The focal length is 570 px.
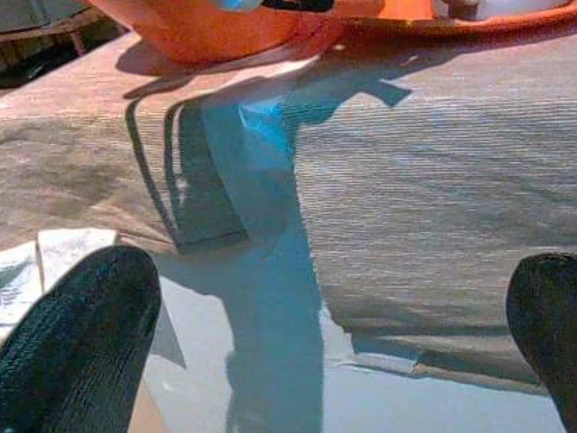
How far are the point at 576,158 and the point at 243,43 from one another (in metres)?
0.208

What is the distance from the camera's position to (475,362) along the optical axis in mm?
332

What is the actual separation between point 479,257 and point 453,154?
58 millimetres

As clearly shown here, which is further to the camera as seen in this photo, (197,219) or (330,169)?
(197,219)

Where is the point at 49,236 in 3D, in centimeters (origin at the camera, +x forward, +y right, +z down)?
(40.1, -16.9, 1.5)

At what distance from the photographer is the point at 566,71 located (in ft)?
0.796

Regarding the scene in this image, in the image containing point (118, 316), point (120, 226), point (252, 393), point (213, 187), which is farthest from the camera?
point (252, 393)

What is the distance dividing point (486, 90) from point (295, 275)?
0.173m

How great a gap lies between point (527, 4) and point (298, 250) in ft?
0.612

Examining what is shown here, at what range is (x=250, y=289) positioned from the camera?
1.274 feet

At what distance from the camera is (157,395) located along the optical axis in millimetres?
529

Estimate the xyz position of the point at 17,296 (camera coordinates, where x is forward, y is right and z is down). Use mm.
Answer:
(411, -197, 59)

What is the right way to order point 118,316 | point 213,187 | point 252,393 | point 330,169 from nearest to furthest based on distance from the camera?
point 118,316 → point 330,169 → point 213,187 → point 252,393

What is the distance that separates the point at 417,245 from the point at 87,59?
30.1cm

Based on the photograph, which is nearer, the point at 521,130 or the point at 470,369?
the point at 521,130

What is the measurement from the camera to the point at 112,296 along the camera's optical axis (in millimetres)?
84

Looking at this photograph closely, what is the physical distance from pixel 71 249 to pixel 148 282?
1.071 feet

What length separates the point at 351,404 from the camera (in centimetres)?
42.0

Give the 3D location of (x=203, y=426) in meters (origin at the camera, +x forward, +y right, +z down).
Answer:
(0.529, -0.081, 0.200)

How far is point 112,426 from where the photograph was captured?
80 millimetres

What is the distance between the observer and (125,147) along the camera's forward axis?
1.065ft

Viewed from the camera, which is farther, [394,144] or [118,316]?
[394,144]

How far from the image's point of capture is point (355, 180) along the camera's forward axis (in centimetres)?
27.4
